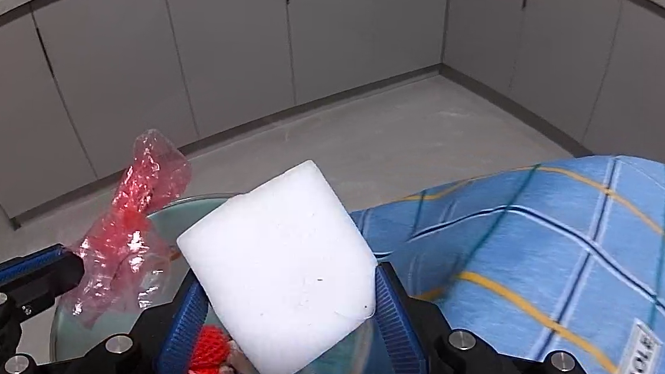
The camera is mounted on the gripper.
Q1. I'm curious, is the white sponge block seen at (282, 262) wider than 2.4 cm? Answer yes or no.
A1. yes

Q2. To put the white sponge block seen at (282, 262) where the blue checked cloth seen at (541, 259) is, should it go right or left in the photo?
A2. right

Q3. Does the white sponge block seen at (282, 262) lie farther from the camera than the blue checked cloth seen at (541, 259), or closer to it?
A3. closer

